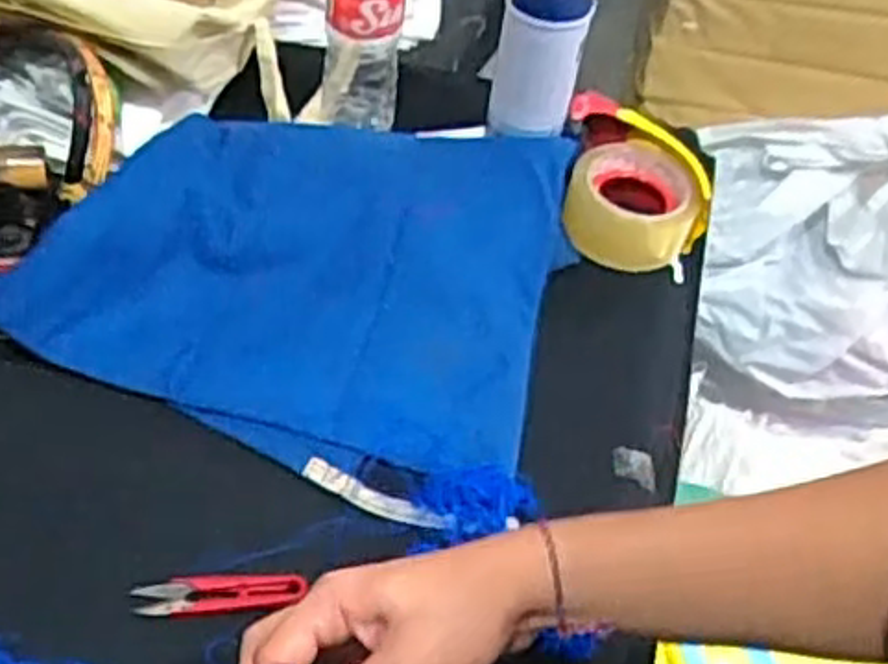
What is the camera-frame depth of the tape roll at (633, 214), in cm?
90.2
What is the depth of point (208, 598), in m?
0.672
